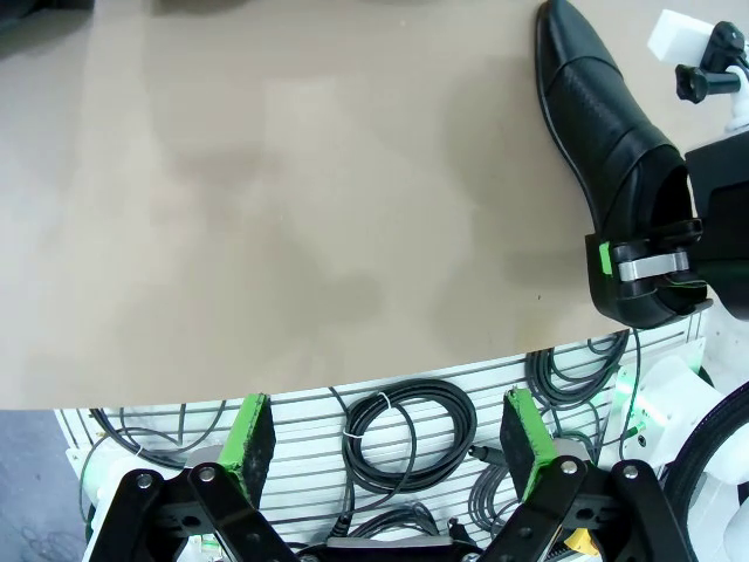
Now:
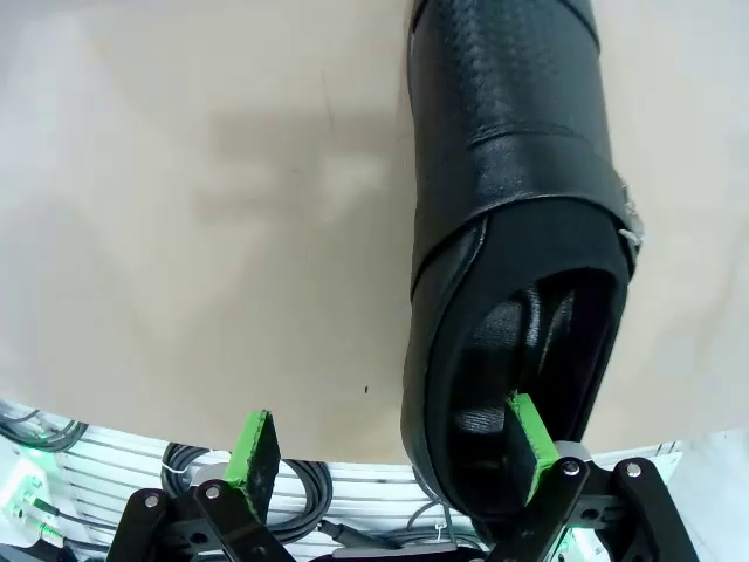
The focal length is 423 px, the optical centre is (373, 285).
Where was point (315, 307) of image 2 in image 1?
[508, 252]
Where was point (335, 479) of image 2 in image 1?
[474, 409]
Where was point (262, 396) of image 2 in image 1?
[482, 317]
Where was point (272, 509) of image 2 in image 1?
[429, 452]
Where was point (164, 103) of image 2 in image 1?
[408, 147]
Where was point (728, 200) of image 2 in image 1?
[694, 147]
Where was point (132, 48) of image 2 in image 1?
[376, 112]
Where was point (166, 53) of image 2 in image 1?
[402, 115]
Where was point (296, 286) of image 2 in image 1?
[497, 242]
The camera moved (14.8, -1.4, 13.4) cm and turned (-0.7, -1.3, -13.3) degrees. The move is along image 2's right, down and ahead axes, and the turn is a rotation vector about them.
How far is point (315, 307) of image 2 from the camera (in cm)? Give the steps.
Match in image 1: (508, 252)
Lens distortion: small
With the camera's turn undone = (508, 252) rotated by (0.7, 1.3, 13.3) degrees = (523, 280)
Disparity in x = 523 − 315 = 208 px
Pixels from centre = 523 − 373 = 150 px
Depth = (focal length × move right − pixels from centre × move ahead) / disparity = (423 × 14.8 − 150 × 13.4) / 208 = (6260.4 − 2010) / 208 = 4250.4 / 208 = 20.4 cm
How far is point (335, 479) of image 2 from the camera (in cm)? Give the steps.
Match in image 1: (474, 409)
Lens distortion: too large to triangulate
Depth by eye ≈ 41.4 cm
